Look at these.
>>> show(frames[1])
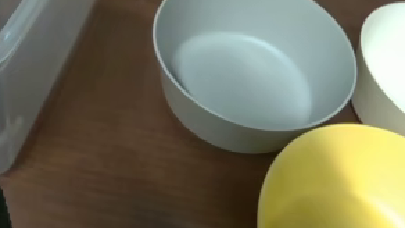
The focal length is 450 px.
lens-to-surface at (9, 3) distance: 12 in
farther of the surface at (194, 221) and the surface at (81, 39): the surface at (81, 39)
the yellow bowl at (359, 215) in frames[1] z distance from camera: 10 in
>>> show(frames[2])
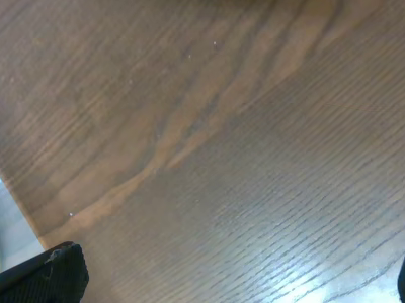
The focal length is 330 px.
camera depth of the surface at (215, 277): 11 in
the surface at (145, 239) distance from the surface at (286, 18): 9 in
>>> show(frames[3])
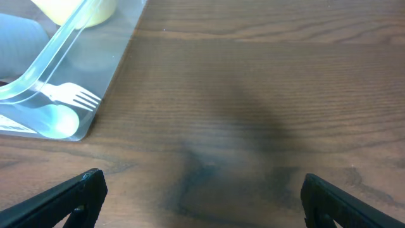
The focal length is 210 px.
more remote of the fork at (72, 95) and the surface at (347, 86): the surface at (347, 86)
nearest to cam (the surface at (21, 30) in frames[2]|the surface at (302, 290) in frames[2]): the surface at (302, 290) in frames[2]
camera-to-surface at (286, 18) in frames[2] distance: 9 in
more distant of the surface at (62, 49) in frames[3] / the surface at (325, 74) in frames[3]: the surface at (325, 74) in frames[3]
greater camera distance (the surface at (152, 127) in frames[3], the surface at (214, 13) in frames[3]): the surface at (214, 13) in frames[3]
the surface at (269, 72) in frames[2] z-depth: 10 in
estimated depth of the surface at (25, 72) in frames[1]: 8 in
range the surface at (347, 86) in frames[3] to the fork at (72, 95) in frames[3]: 12 in
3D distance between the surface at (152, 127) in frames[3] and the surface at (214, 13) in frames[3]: 9 in
